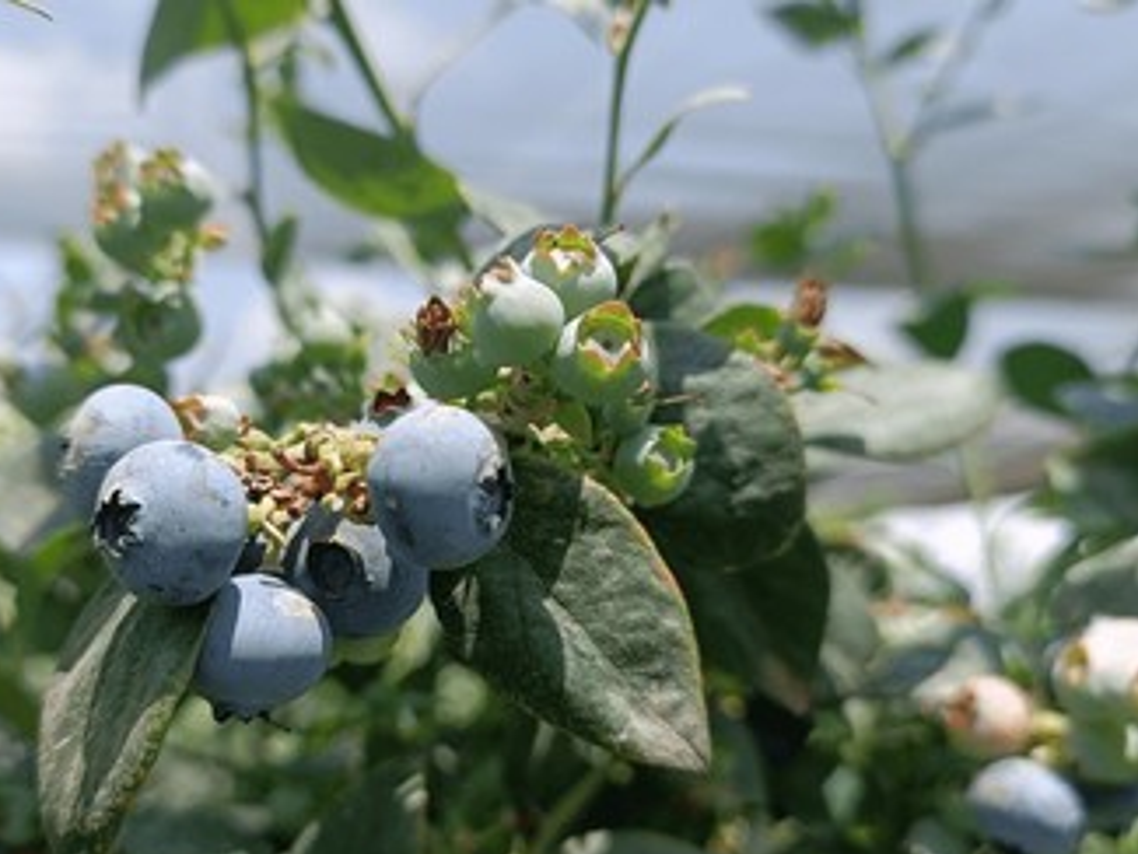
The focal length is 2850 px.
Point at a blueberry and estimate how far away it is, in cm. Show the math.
Position in the image: (173, 523)
Edge pixels: (159, 442), (183, 603)
Apparent span = √((183 - 159)² + (603 - 442)²) = 163 px
Physical span ≈ 1.6 cm
Depth = focal length · physical span / apparent span = 2850 · 1.6 / 163 = 28.0 cm
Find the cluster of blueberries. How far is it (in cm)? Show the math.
Position in the image: (313, 561)
Edge pixels: (71, 505), (498, 540)
Apparent span = √((498 - 71)² + (540 - 505)²) = 428 px
Physical span ≈ 4.2 cm
Depth = focal length · physical span / apparent span = 2850 · 4.2 / 428 = 28.0 cm
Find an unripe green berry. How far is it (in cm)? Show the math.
Position in the image: (600, 355)
Edge pixels: (586, 404), (621, 302)
Apparent span = √((621 - 586)² + (404 - 302)²) = 108 px
Physical span ≈ 1.1 cm
Depth = focal length · physical span / apparent span = 2850 · 1.1 / 108 = 29.0 cm
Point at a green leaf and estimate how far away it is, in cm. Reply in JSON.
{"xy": [110, 726], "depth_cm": 28.4}
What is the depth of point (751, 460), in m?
0.320
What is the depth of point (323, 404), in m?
0.365
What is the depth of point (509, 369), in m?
0.293
